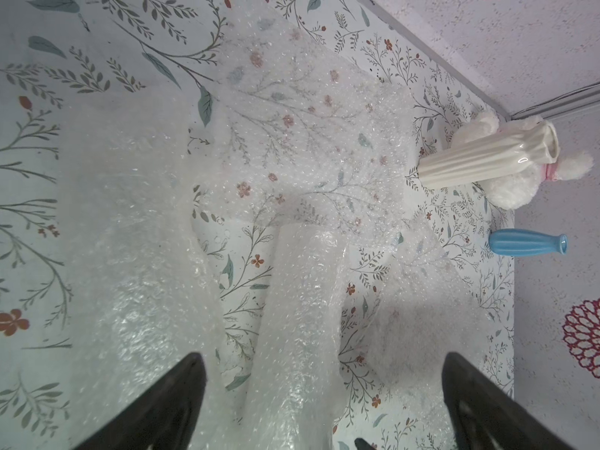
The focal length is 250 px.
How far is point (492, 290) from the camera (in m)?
0.584
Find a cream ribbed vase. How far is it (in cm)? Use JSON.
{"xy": [503, 153], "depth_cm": 34.6}
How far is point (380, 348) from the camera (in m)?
0.378
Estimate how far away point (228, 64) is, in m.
0.280
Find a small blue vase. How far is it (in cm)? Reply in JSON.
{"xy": [510, 241], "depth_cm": 55.2}
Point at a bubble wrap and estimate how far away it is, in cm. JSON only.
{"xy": [296, 394], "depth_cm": 23.5}
